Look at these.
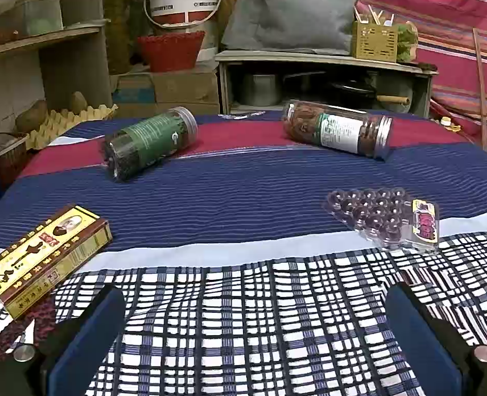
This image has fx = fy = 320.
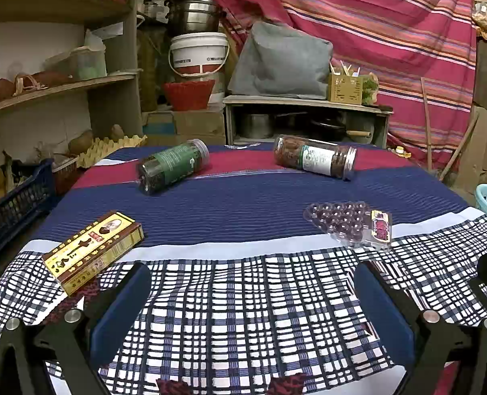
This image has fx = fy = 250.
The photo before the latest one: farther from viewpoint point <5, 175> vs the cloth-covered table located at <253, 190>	point <5, 175>
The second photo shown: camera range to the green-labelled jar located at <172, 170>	39 centimeters
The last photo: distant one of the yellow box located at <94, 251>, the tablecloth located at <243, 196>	the tablecloth
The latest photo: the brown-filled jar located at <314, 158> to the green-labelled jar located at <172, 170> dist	24 centimeters
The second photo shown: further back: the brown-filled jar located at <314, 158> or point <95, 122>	point <95, 122>
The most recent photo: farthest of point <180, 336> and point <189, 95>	point <189, 95>
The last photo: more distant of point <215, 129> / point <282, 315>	point <215, 129>
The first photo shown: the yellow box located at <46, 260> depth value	22 centimeters
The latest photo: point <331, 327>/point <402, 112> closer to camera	point <331, 327>
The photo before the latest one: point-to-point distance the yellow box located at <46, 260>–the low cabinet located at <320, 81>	115 centimeters
